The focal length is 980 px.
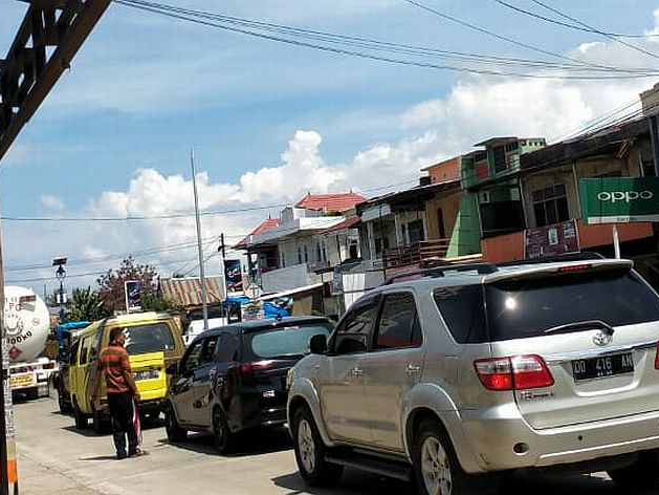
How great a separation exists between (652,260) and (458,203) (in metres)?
12.2

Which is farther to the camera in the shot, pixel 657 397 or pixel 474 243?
pixel 474 243

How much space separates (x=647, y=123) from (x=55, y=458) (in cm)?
2260

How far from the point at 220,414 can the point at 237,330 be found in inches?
47.5

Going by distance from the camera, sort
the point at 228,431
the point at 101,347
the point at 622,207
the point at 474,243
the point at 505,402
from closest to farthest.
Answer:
the point at 505,402 → the point at 228,431 → the point at 101,347 → the point at 622,207 → the point at 474,243

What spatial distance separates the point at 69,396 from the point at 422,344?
19.0m

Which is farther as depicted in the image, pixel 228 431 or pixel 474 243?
pixel 474 243

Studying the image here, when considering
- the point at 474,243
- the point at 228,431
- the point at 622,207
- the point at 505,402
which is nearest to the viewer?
the point at 505,402

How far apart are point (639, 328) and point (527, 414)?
114 cm

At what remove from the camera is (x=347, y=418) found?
9.14 m

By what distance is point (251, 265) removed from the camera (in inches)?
2718

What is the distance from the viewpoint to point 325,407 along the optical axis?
31.6ft

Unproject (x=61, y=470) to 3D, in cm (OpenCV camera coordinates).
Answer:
(-398, 331, 1445)

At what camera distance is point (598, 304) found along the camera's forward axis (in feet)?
24.0

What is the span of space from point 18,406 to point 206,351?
60.4 ft

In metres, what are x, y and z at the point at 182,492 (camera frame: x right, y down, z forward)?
(-1.66, 2.76, 11.01)

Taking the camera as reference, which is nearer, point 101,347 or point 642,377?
point 642,377

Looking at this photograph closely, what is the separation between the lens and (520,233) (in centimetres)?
3736

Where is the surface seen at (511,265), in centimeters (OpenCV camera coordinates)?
(142, 14, 766)

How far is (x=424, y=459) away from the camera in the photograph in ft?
25.0

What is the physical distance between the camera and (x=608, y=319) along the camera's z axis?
7223 millimetres

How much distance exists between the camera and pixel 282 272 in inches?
2384

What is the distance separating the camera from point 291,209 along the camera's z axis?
61.9m
